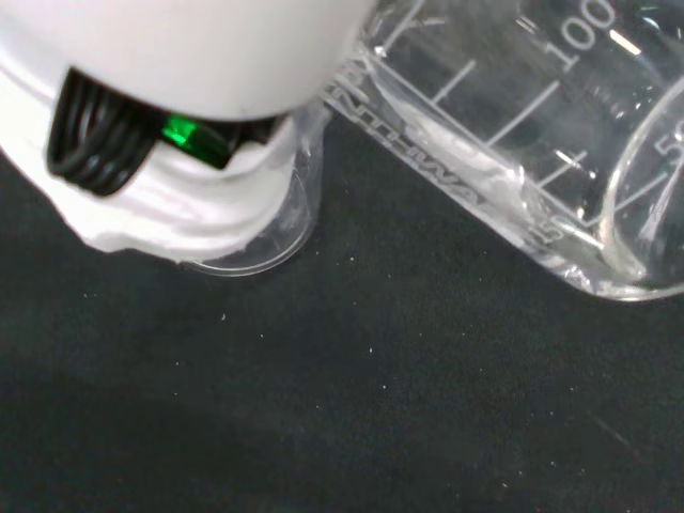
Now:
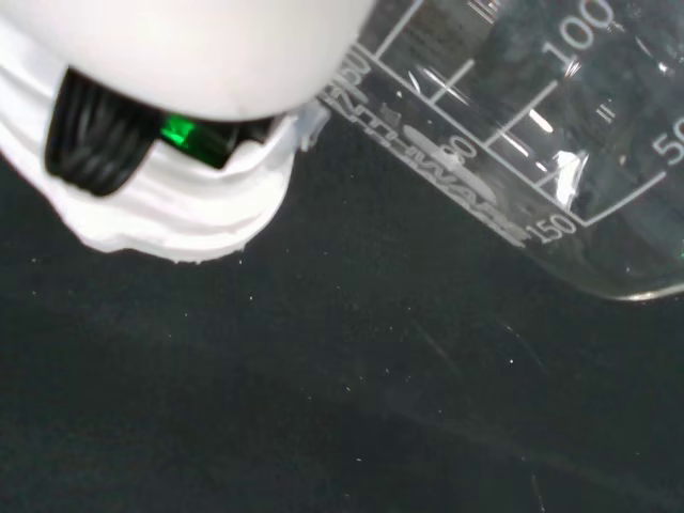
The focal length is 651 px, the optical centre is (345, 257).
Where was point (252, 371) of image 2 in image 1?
[384, 453]
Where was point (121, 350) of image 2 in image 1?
[249, 434]
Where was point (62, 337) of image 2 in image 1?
[194, 424]
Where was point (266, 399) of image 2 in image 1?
[402, 483]
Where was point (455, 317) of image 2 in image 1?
[626, 383]
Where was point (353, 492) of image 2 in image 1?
out of view
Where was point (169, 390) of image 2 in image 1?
[297, 475]
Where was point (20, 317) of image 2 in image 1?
[158, 407]
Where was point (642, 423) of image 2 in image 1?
out of view
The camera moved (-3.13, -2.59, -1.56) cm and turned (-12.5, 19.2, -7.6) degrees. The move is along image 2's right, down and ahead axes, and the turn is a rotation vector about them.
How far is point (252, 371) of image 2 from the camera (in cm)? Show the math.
Match in image 1: (384, 453)
Lens distortion: small
With the camera's turn undone = (384, 453) rotated by (12.5, -19.2, 7.6) degrees = (146, 298)
Parallax in x = 146 - 252 = -106 px
Pixels from centre = 146 - 345 = -199 px
Depth = (focal length * move right - pixels from centre * move ahead) / parallax = (651 * (-3.13) - (-199) * (-1.56)) / (-106) = (-2037.63 - 310.44) / (-106) = -2348.07 / (-106) = 22.2 cm
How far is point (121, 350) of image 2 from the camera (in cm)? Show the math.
Match in image 1: (249, 434)
Lens distortion: small
With the camera's turn undone = (249, 434) rotated by (12.5, -19.2, 7.6) degrees = (-3, 268)
Parallax in x = -3 - 121 = -124 px
Pixels from centre = -3 - 345 = -348 px
Depth = (focal length * move right - pixels from centre * move ahead) / parallax = (651 * (-3.13) - (-348) * (-1.56)) / (-124) = (-2037.63 - 542.88) / (-124) = -2580.51 / (-124) = 20.8 cm
